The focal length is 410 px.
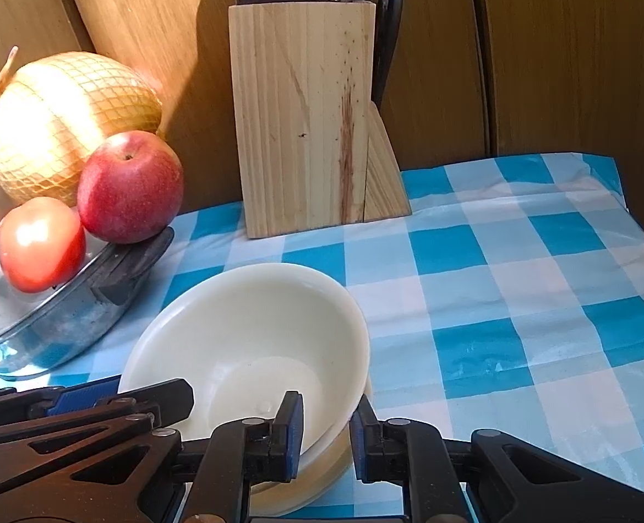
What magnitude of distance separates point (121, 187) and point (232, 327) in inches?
5.65

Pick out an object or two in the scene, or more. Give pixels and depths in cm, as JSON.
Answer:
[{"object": "cream bowl", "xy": [252, 333], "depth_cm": 18.1}, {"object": "checked cloth", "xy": [550, 294], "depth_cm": 25.8}]

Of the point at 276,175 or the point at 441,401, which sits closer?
the point at 441,401

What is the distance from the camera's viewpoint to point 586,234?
29.7cm

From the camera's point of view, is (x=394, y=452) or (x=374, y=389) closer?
(x=394, y=452)

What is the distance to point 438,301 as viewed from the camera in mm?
278

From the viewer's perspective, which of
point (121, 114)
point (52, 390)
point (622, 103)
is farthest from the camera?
point (622, 103)

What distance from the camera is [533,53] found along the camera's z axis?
327 millimetres

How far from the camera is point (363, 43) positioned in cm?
27.6

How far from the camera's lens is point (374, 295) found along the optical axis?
0.297 metres

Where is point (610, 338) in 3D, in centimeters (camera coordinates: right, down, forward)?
(18.8, 4.5, 21.7)

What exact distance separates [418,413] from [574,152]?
1.169 ft

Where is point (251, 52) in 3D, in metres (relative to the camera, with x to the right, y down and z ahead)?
(-0.053, -0.161, 0.282)

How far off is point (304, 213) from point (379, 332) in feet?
0.481

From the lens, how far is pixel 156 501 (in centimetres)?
6.3

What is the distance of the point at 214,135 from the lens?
0.405 metres

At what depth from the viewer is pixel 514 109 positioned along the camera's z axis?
367 millimetres

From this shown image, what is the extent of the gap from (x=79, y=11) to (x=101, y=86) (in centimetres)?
13.2
